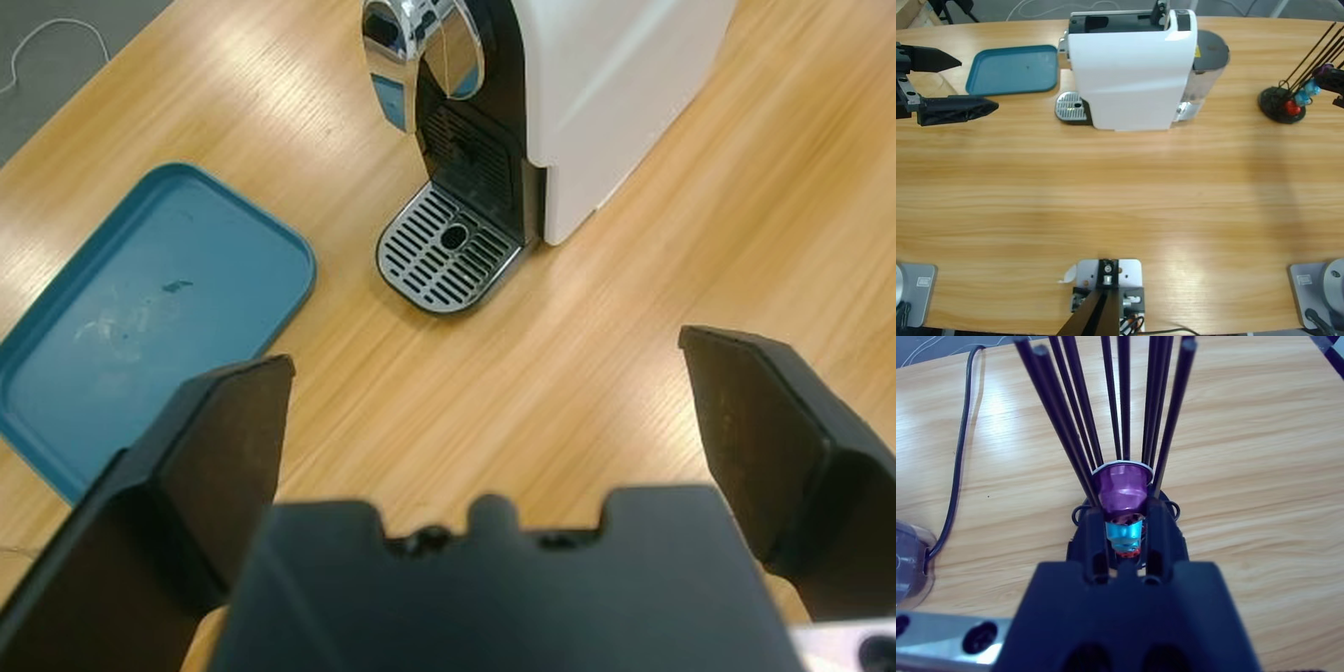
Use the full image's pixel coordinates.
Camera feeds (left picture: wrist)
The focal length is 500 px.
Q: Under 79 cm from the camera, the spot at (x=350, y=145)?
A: Yep.
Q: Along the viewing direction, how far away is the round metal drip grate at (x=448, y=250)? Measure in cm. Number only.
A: 34.3
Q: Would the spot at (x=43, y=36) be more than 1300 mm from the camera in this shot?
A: Yep.
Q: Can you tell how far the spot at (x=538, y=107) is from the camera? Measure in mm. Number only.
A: 219
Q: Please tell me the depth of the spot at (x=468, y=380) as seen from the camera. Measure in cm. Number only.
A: 33.9
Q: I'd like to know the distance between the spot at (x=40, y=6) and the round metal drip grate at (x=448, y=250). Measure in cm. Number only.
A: 210.3
